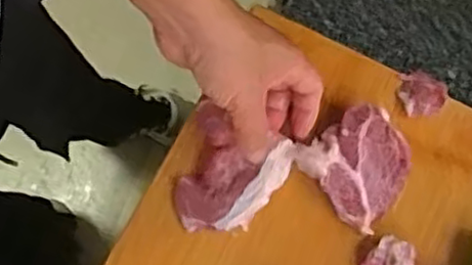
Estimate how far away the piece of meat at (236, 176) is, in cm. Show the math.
Endpoints: (220, 108), (186, 230)
Real span: about 9.3 cm
Apparent span = sqrt((220 - 186)^2 + (230 - 108)^2) = 127 px
Focal length: about 680 px
Distance = focal length * real span / apparent span = 680 * 9.3 / 127 = 49.8 cm
